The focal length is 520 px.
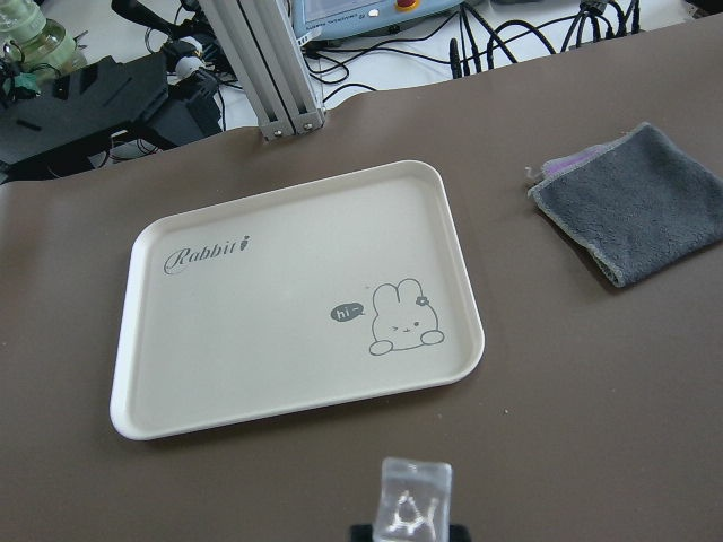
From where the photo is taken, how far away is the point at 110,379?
1.493 ft

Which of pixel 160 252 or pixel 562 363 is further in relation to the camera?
pixel 160 252

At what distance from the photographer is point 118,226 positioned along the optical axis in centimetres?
55.0

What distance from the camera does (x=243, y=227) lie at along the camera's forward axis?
51.0 cm

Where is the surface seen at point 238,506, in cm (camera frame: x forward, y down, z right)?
(37.7, 17.1, -8.9)

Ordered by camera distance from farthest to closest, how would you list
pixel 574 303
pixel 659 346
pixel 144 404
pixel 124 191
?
pixel 124 191, pixel 144 404, pixel 574 303, pixel 659 346

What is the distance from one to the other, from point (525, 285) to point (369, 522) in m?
0.21

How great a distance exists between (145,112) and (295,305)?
0.33 meters

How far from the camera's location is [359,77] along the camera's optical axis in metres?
0.75

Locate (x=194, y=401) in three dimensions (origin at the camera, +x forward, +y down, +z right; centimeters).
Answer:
(42.6, 10.8, -13.7)

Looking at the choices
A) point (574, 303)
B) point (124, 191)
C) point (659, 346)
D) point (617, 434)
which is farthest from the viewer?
point (124, 191)

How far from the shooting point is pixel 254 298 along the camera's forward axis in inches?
18.31

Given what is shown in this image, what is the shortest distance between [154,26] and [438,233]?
66.2cm

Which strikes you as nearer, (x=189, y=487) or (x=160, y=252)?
(x=189, y=487)

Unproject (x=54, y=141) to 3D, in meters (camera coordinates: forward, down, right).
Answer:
(0.617, -0.151, -0.365)

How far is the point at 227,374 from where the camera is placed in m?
0.43

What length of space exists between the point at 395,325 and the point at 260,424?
13.1cm

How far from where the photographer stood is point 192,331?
0.46m

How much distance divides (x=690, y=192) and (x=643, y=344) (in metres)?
0.14

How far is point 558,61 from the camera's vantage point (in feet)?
1.76

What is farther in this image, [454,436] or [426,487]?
[454,436]

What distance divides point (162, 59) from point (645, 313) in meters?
0.63

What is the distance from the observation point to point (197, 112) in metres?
0.66
